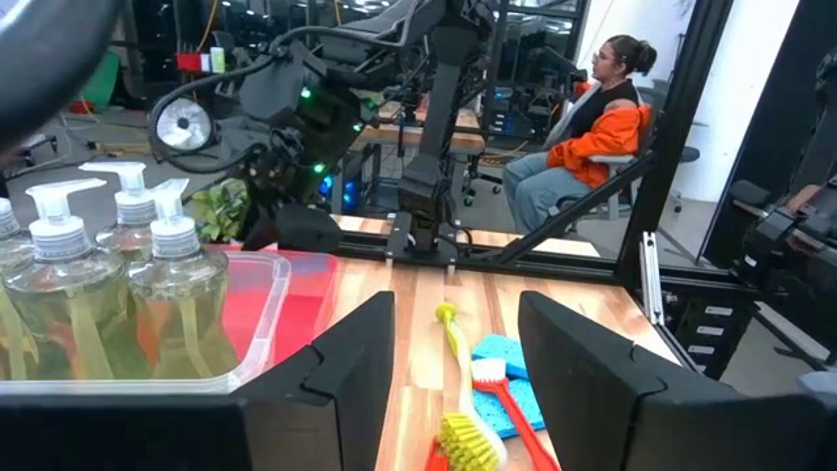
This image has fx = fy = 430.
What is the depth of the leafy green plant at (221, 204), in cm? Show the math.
Physical size ≈ 8.0 cm
Edge pixels: (218, 184), (227, 241)
Size in the image = √((227 - 218)² + (241 - 184)²) = 58 px
Distance = focal length × physical size / size in the image = 430 × 8.0 / 58 = 59.3 cm
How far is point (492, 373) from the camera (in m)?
0.439
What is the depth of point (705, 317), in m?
0.697
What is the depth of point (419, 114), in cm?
179.0
